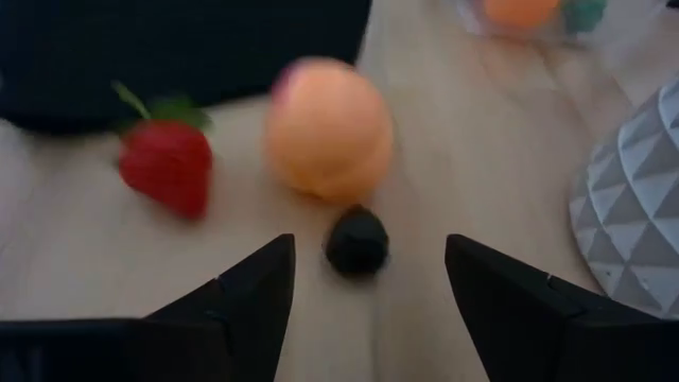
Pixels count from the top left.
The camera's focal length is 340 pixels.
**Question:** How far is it from the fingertips to the pale peach-coloured ball @ (329, 131)?
**Answer:** 0.043 metres.

**Question:** You're looking through the wrist camera. How would you move to aim straight at the strawberry?
**Answer:** Left 0.071 metres, then up 0.027 metres.

**Question:** Gripper frame: the grey triangle-patterned pot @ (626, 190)'s up/down offset from the tool axis?
**Answer:** Up 0.015 metres.

**Question:** teleop check: sideways distance from claw to the grey triangle-patterned pot?
**Answer:** Right 0.092 metres.

